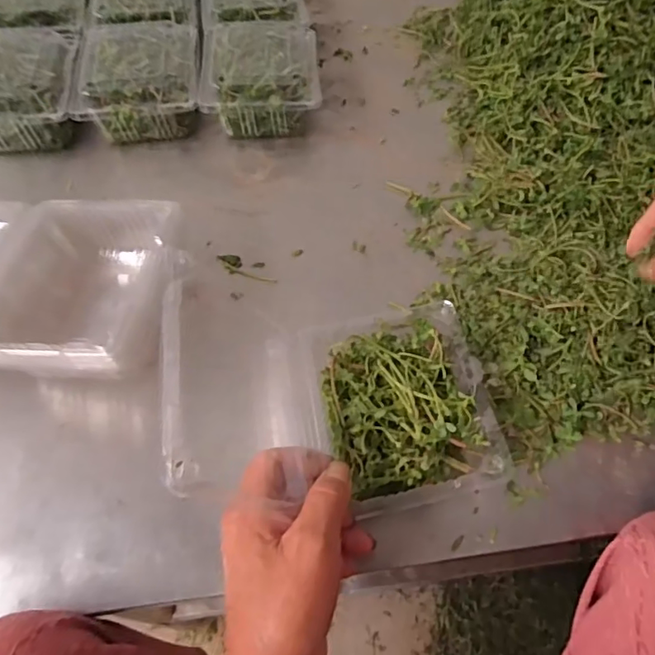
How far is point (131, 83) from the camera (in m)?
0.504
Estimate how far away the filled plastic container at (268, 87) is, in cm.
54.4
